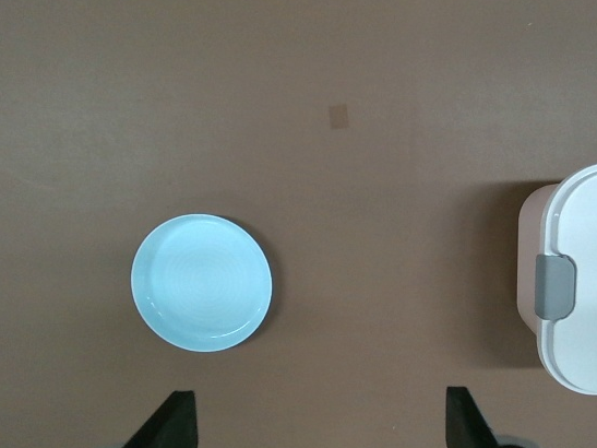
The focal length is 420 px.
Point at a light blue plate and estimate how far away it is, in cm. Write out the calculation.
Position in the image: (200, 271)
Endpoints: (131, 283), (271, 283)
Apparent span = 271 - 131 = 140 px
Real span ≈ 18.5 cm
Distance = focal length × real span / apparent span = 420 × 18.5 / 140 = 55.5 cm
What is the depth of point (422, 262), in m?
0.564
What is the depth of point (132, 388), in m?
0.592
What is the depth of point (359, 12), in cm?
52.3
